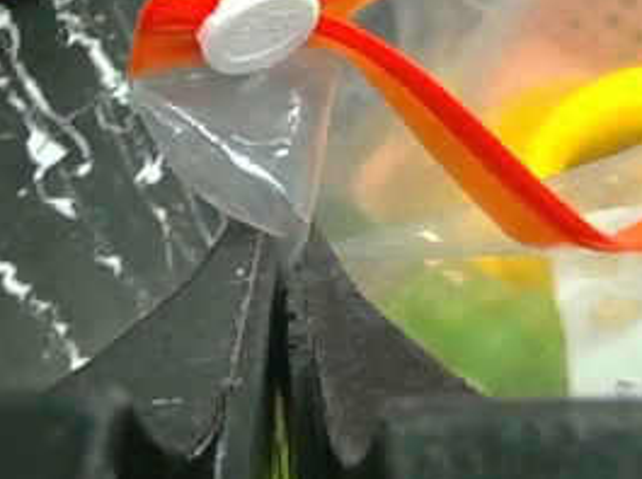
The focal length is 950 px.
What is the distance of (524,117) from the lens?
0.398 meters

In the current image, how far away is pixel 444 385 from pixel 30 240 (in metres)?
0.344

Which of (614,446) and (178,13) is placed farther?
(178,13)

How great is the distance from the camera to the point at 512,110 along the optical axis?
407 mm

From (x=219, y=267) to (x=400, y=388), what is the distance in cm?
4.1

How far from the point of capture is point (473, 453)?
0.034 metres

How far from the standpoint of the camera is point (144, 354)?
90mm

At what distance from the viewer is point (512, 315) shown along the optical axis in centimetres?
18.6

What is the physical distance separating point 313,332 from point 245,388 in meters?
0.014

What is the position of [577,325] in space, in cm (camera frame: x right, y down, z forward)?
(5.0, 1.6, 19.0)

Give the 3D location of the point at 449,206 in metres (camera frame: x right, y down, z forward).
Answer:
(0.021, -0.006, 0.160)

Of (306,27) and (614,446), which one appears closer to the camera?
(614,446)

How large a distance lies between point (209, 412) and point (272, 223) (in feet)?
0.181

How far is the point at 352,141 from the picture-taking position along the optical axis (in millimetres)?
141

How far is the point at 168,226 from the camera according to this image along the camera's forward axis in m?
0.418

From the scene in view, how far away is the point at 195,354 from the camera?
0.296 ft

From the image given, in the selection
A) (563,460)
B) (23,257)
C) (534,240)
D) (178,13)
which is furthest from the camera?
(23,257)

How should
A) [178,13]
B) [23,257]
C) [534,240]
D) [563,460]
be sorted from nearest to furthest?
[563,460], [178,13], [534,240], [23,257]

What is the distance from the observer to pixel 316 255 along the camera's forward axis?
0.403 ft

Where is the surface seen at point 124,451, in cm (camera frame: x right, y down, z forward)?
(-0.8, 0.8, 4.0)

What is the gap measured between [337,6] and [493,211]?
4.2 centimetres

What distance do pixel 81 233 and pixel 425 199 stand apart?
277 mm

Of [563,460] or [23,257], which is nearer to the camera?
[563,460]
